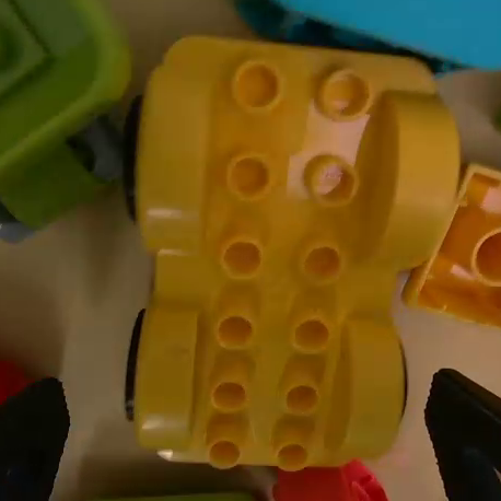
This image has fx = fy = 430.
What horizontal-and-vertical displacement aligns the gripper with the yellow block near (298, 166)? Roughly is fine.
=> 9 mm right, then 51 mm up.
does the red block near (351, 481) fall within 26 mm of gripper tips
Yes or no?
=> No.
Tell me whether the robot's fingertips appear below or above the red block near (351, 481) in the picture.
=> Above.
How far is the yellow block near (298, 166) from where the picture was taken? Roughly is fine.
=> 78 mm.
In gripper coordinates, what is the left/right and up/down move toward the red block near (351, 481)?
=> 30 mm right, then 40 mm down.
